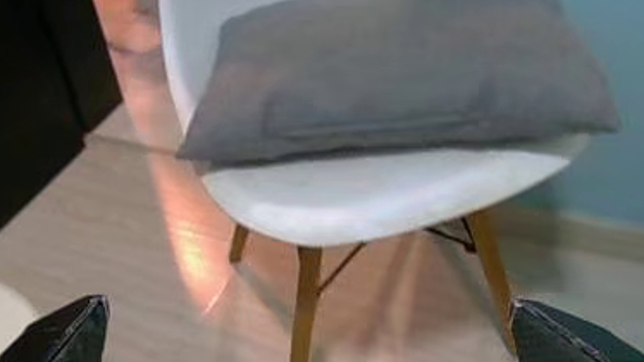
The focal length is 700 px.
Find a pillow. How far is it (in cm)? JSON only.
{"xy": [446, 57], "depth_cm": 66.7}
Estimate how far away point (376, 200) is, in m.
0.676
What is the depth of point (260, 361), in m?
1.046
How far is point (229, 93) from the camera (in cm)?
71.3
